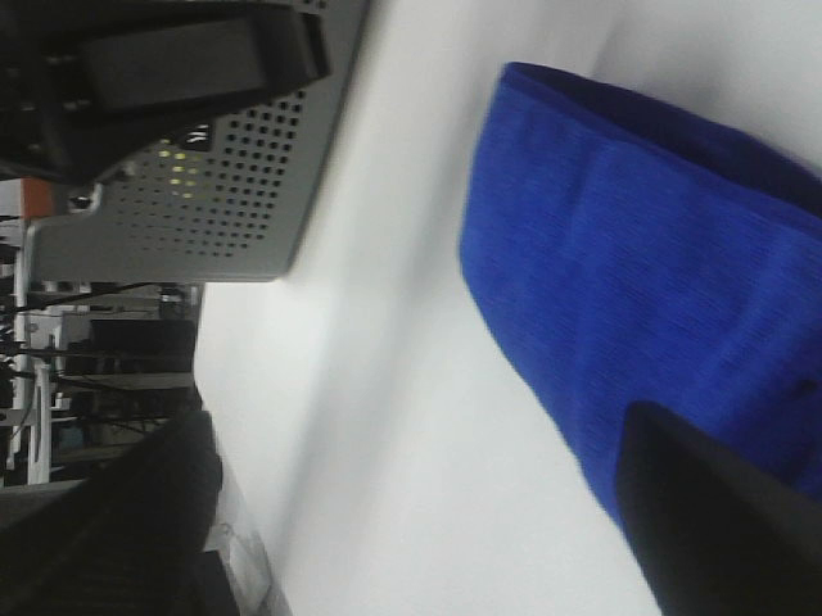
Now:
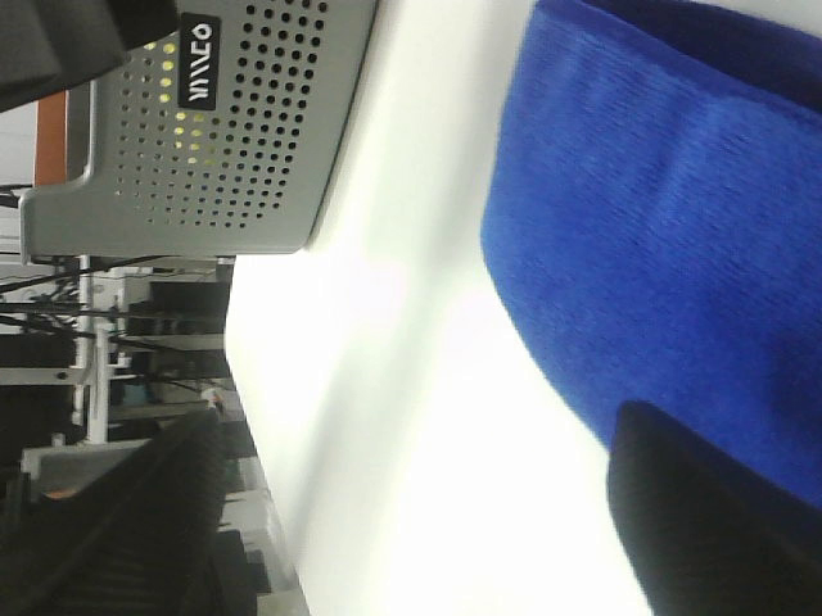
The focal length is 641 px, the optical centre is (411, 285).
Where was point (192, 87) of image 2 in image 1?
[191, 132]
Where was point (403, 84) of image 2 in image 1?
[381, 132]
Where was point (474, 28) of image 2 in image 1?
[443, 90]
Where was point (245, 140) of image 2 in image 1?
[236, 178]
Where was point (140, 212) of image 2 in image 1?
[137, 242]
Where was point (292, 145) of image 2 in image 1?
[276, 183]
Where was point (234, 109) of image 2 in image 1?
[227, 151]
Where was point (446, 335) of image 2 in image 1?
[420, 344]
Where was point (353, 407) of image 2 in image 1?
[333, 416]
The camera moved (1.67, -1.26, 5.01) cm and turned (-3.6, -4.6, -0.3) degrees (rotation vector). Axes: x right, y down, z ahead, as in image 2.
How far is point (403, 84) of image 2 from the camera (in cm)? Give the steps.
In image 1: (381, 132)
Lens distortion: small
With the camera's turn undone = (381, 132) rotated by (3.6, 4.6, 0.3) degrees = (433, 89)
Parallax in x = 433 − 403 = 30 px
Pixels from centre = 433 − 411 = 22 px
Depth = (focal length × move right − pixels from centre × move ahead) ÷ parallax = (641 × 1.67 − 22 × 5.01) ÷ 30 = (1070.47 − 110.22) ÷ 30 = 960.25 ÷ 30 = 32.0 cm
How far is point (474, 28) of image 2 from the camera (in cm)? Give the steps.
In image 1: (443, 90)
Lens distortion: small
With the camera's turn undone = (443, 90) rotated by (3.6, 4.6, 0.3) degrees = (497, 44)
Parallax in x = 497 − 474 = 23 px
Pixels from centre = 497 − 411 = 86 px
Depth = (focal length × move right − pixels from centre × move ahead) ÷ parallax = (641 × 1.67 − 86 × 5.01) ÷ 23 = (1070.47 − 430.86) ÷ 23 = 639.61 ÷ 23 = 27.8 cm
